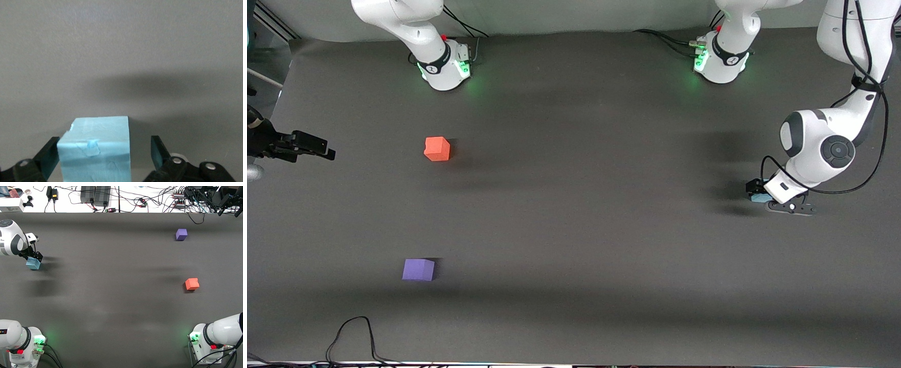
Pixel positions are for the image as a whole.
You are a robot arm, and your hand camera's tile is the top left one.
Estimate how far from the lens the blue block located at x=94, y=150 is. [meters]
The depth is 0.125 meters.
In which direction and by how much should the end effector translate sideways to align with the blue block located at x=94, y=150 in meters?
For the blue block located at x=94, y=150: 0.007 meters left.
